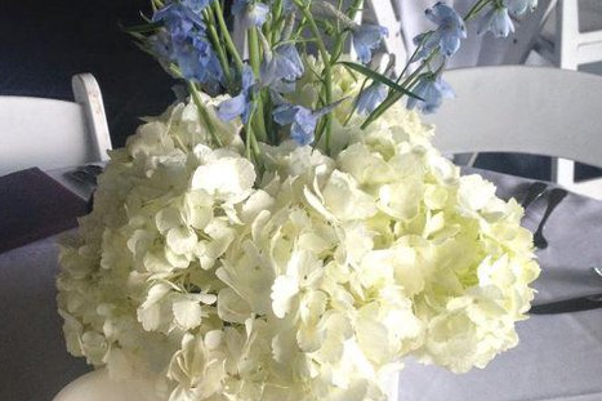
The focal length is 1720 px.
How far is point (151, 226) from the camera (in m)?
1.103
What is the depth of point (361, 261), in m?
1.085
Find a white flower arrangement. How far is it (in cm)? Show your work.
Location: (290, 266)
Edge pixels: (58, 277), (534, 262)
Size in pixels = sqrt((534 - 58)^2 + (277 - 262)^2) = 476 px
Actual size ≈ 30.5 cm
Depth = focal length * actual size / size in pixels = 1720 * 30.5 / 476 = 110.2 cm
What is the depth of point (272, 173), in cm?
114.4
